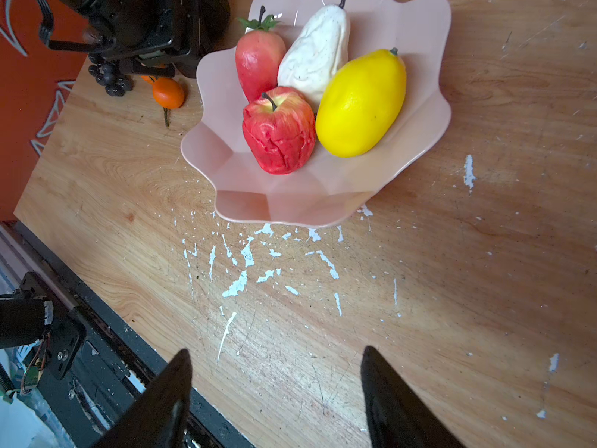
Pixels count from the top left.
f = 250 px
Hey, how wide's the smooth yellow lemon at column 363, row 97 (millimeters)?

Around 59mm across.

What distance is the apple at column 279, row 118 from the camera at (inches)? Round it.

Approximately 9in.

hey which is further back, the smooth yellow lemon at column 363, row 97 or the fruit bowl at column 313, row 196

The fruit bowl is the more distant one.

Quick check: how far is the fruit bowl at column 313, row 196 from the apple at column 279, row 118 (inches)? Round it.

3in

